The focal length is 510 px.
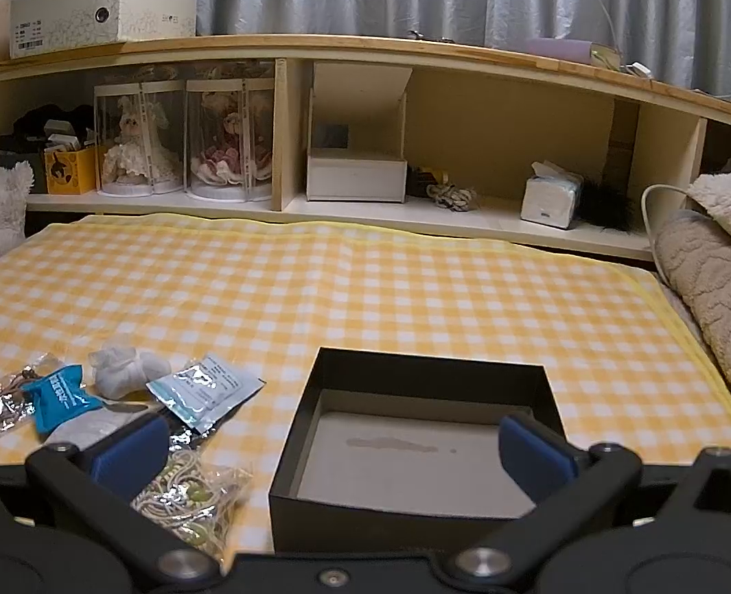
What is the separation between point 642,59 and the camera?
930 mm

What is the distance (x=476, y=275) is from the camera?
2.347 ft

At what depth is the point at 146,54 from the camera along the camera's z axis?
0.714 metres

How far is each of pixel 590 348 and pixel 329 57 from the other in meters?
0.552

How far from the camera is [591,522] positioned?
0.069 m

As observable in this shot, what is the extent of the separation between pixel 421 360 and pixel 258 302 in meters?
0.257

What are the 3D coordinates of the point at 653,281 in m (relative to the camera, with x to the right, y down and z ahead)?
(0.464, -0.023, 0.730)

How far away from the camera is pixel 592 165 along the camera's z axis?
991mm

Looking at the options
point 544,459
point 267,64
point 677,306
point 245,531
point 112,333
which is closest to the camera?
point 544,459

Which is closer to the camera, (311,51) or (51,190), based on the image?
(311,51)

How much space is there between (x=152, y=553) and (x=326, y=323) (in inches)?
20.96

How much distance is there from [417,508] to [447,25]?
0.928 metres

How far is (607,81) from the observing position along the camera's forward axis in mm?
683

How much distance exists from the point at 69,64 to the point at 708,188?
107.8 centimetres

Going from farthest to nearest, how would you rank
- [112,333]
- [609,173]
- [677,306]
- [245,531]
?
[609,173] > [677,306] > [112,333] > [245,531]

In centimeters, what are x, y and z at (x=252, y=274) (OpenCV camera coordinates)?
(-15.2, -3.1, 67.4)

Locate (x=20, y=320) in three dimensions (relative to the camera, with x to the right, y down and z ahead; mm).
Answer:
(-408, 30, 506)

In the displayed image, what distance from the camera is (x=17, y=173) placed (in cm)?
77.0

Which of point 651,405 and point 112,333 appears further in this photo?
point 112,333

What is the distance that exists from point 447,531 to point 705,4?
125.1 cm

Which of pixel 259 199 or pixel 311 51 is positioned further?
pixel 259 199

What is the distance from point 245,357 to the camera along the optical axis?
0.520m

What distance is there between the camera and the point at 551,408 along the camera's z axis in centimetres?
38.6
